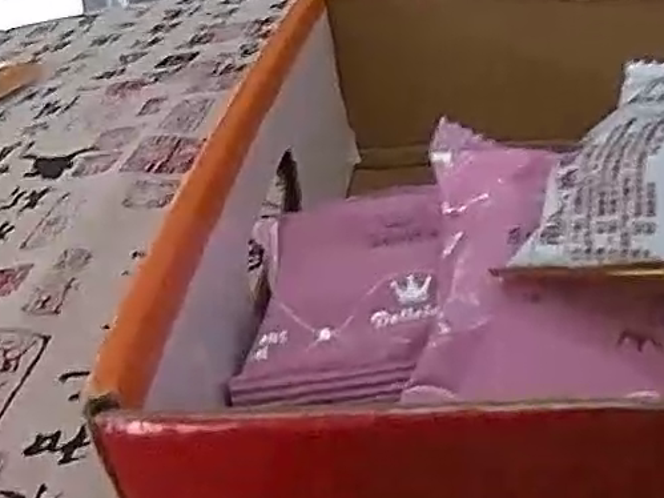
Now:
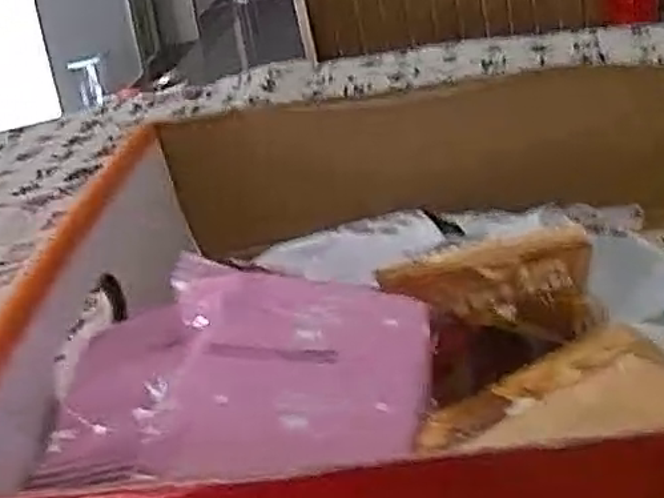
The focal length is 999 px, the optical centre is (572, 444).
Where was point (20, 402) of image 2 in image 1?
[210, 297]
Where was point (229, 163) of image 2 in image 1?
[402, 44]
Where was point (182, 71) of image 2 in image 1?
out of view
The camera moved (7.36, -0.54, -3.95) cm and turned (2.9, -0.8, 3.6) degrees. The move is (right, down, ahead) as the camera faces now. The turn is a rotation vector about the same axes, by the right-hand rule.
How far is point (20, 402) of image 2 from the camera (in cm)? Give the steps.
Match in image 1: (210, 297)
Lens distortion: too large to triangulate
Estimated depth ≈ 23.1 cm
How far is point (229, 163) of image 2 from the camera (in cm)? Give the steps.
Match in image 1: (402, 44)
Lens distortion: too large to triangulate
Estimated depth ≈ 36.1 cm
